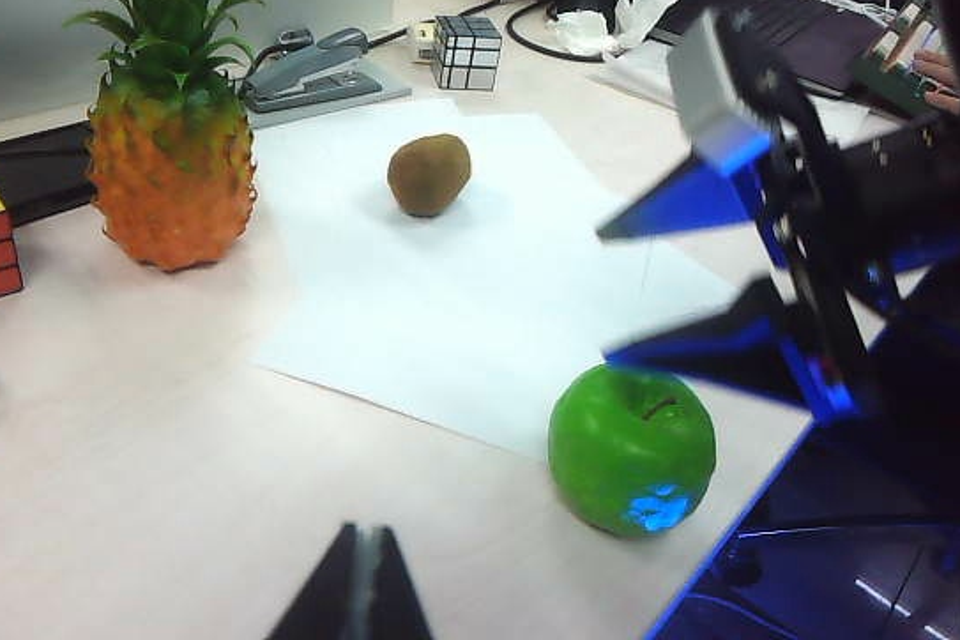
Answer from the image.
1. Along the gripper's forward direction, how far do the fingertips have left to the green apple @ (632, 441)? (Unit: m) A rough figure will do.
0.21 m
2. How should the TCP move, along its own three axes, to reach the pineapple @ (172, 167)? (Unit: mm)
155 mm left, 124 mm down, 362 mm forward
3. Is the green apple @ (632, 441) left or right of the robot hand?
Right
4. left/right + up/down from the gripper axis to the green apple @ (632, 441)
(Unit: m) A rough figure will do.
0.09 m right, 0.19 m down
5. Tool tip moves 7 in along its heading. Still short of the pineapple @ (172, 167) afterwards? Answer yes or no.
Yes
